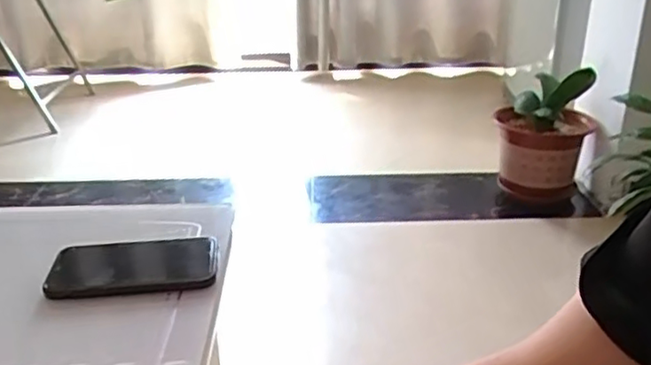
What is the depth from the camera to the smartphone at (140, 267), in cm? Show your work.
Edges: (47, 274), (217, 262)
True size across the view ≈ 16.0 cm
Apparent size = √((217 − 47)² + (274 − 262)²) = 170 px
Focal length ≈ 640 px
Distance = focal length × true size ÷ apparent size = 640 × 16.0 ÷ 170 = 60.2 cm
